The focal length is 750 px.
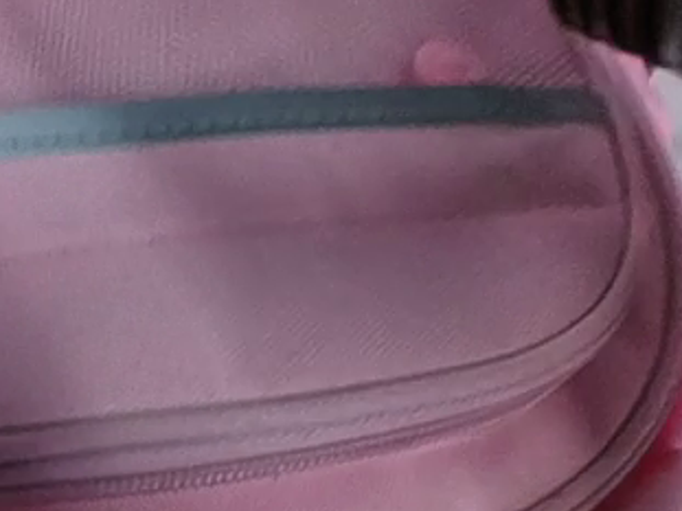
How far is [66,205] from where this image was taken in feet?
0.393

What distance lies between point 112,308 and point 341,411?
39 mm

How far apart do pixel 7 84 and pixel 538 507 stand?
0.124m

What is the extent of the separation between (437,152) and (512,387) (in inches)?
1.73

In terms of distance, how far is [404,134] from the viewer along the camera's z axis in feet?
0.445

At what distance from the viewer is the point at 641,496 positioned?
0.138 m

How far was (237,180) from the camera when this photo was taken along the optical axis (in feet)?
0.416

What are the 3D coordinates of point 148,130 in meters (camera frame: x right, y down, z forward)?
(-0.034, -0.023, 0.128)

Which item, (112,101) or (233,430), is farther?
(112,101)

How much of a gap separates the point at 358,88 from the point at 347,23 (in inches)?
0.66

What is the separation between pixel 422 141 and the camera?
13.6cm

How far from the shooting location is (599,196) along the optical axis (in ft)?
0.455

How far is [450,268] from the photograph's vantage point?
126mm

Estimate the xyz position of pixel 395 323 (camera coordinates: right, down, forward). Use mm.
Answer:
(9, 11, 120)

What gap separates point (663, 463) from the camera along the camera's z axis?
143 millimetres

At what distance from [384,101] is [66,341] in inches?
2.83

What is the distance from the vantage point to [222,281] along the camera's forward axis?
0.118 meters

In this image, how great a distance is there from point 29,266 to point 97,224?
0.044 ft

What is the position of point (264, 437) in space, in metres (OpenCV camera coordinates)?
(-0.011, 0.027, 0.110)
